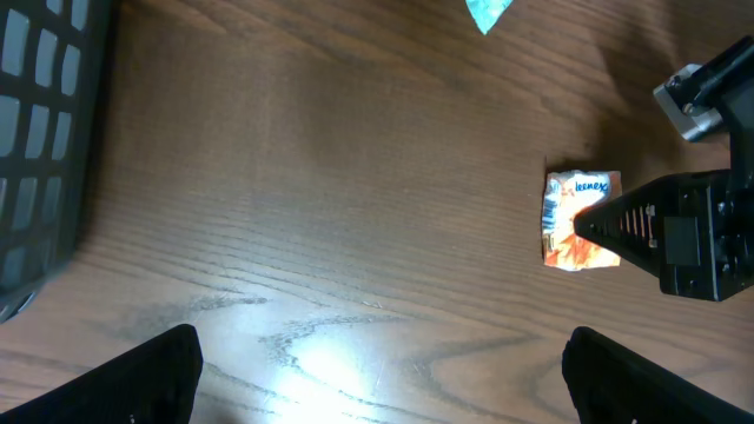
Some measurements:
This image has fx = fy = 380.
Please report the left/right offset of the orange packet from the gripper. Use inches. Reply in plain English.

6.1in to the right to line up with the orange packet.

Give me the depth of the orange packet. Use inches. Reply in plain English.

It's roughly 11.7in from the lens.

